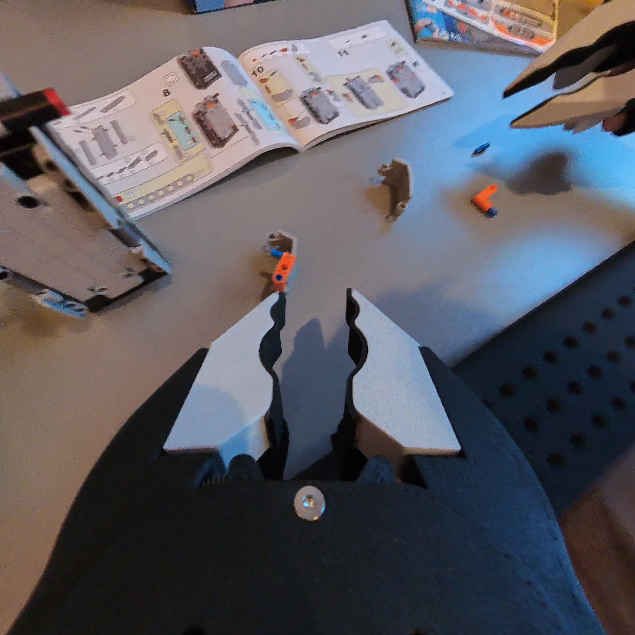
depth of the spot at 592,40
Give it in mm. A rough figure will do. 185 mm.
Which of the black perforated board seen at 567,378 or the loose blue pin seen at 481,148 is the shorter distance from the camera? The black perforated board.
Now find how far the open instruction booklet seen at 240,113 is from the spot at 406,377. Give it in mm. A rough figure will do. 249 mm.
